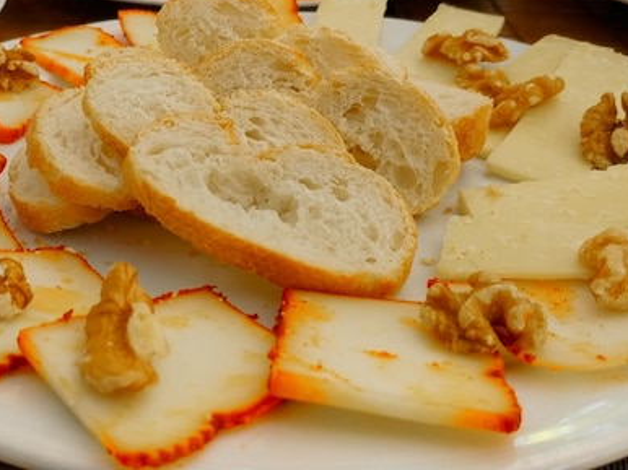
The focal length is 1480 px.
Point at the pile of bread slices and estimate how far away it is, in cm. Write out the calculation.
Position in the image: (248, 145)
Edge pixels: (33, 116), (456, 174)
Size in pixels = √((456 - 33)² + (174 - 116)²) = 427 px
Physical size ≈ 13.3 cm
Distance from the camera = focal length · physical size / size in pixels = 1480 · 13.3 / 427 = 46.1 cm
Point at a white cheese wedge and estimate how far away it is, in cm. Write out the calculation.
Position in the image: (384, 365)
Edge pixels: (277, 329), (518, 407)
Size in pixels = √((518 - 277)² + (407 - 329)²) = 253 px
Physical size ≈ 6.3 cm
Distance from the camera = focal length · physical size / size in pixels = 1480 · 6.3 / 253 = 36.9 cm
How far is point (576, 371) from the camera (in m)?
0.380
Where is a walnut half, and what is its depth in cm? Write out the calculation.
Position in the image: (121, 335)
Edge pixels: (116, 392), (126, 264)
Size in pixels = √((126 - 116)² + (392 - 264)²) = 128 px
Physical size ≈ 3.2 cm
Distance from the camera = focal length · physical size / size in pixels = 1480 · 3.2 / 128 = 37.0 cm
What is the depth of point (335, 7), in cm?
61.4
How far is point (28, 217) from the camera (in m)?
0.447
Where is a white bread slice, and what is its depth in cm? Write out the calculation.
Position in the image: (274, 207)
Edge pixels: (127, 155), (414, 256)
Size in pixels = √((414 - 127)² + (256 - 155)²) = 304 px
Physical size ≈ 8.8 cm
Distance from the camera = focal length · physical size / size in pixels = 1480 · 8.8 / 304 = 42.8 cm
